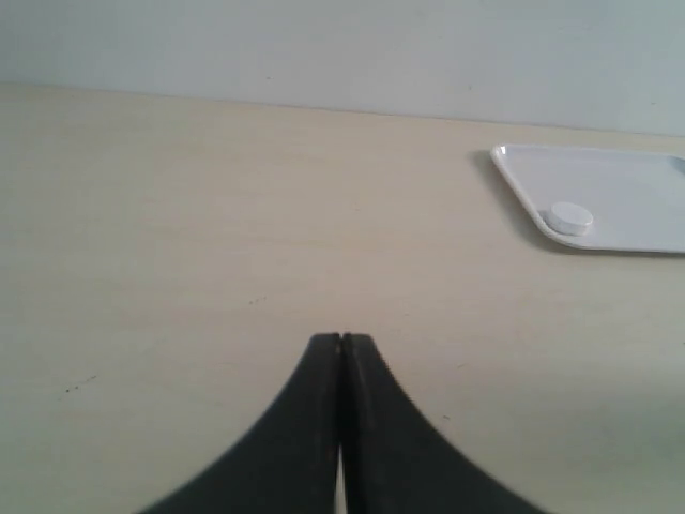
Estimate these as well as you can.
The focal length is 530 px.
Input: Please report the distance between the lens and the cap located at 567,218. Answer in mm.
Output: 490 mm
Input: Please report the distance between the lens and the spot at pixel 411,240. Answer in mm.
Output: 458 mm
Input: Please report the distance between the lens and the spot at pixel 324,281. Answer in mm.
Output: 403 mm
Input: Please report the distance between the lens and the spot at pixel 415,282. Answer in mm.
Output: 412 mm
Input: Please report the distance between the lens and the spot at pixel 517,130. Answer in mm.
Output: 679 mm
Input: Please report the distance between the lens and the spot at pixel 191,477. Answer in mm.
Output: 271 mm
